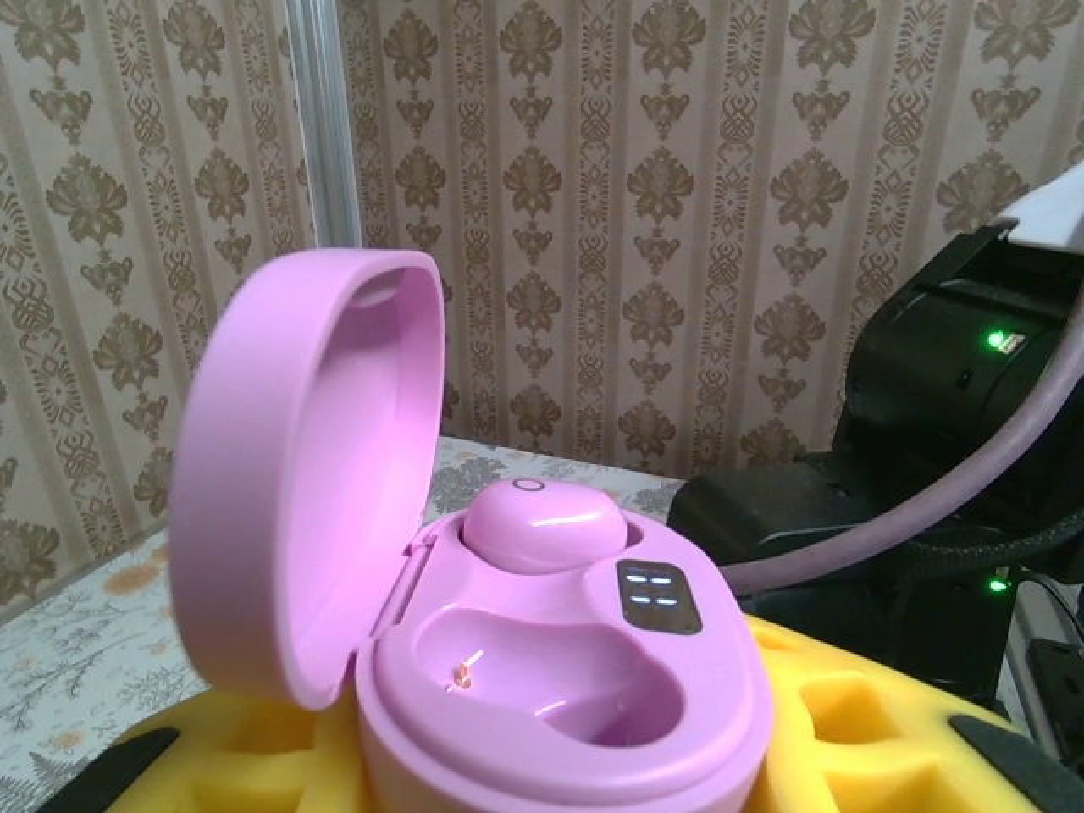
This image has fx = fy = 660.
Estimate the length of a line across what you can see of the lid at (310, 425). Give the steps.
Actual size ≈ 4.5 cm
Opposite edges: (257, 694), (346, 249)
Size in pixels = √((346 - 257)² + (694 - 249)²) = 454 px
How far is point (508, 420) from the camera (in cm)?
84.2
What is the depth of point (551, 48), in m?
0.657
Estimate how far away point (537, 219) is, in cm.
72.8
